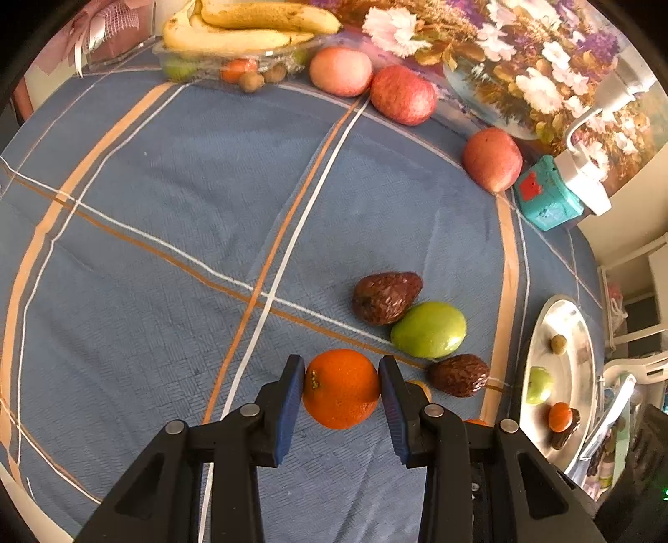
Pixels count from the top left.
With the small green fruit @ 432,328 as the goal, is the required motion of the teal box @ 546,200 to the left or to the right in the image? left
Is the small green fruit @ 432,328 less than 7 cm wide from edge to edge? yes
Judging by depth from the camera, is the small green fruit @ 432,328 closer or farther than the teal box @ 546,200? closer
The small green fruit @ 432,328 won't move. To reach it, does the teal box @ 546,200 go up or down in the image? down
